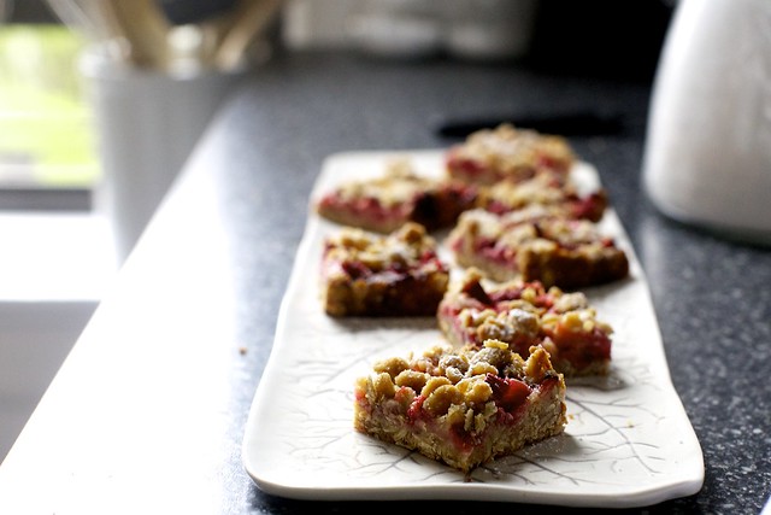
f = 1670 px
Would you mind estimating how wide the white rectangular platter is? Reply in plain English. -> Roughly 0.146 metres.
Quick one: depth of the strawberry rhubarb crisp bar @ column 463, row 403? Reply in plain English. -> Roughly 0.545 metres.
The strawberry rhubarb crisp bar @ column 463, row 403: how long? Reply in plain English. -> That's around 0.070 metres.
